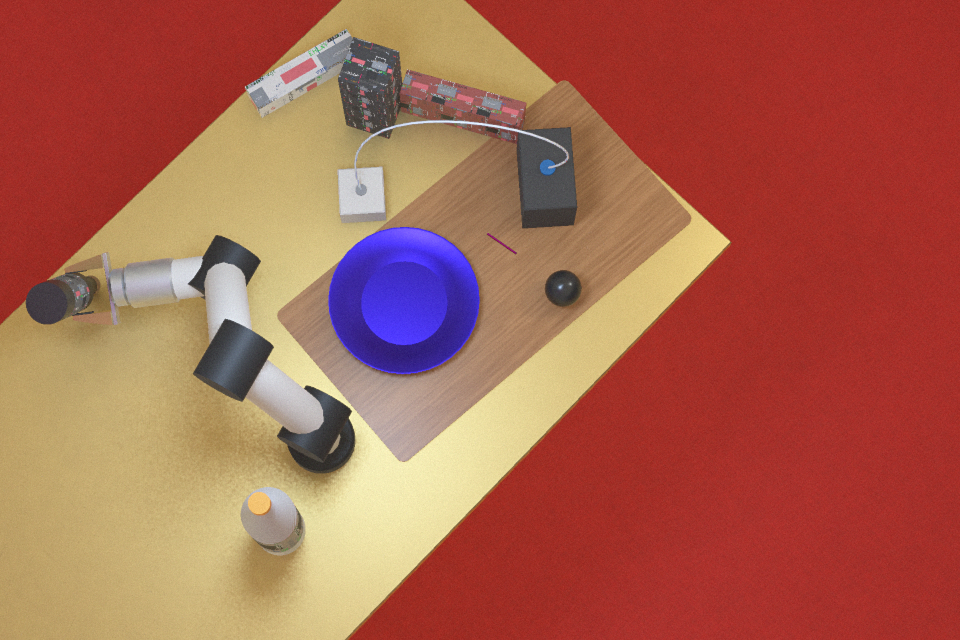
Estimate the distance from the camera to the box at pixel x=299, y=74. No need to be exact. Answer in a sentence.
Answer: The camera sees the box at pixel x=299, y=74 at a depth of 10 ft.
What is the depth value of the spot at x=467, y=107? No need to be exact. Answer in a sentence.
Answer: Looking through the camera, the spot at x=467, y=107 is about 10 ft away.
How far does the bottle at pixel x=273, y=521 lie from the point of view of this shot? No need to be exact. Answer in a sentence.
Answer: From where the picture was taken, the bottle at pixel x=273, y=521 is about 9 ft away.
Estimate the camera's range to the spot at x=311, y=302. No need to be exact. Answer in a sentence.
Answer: The distance between the camera and the spot at x=311, y=302 comes out to 10 ft.
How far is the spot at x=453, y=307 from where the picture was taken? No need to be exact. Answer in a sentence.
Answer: Along the camera's viewing axis, the spot at x=453, y=307 is 10 ft out.
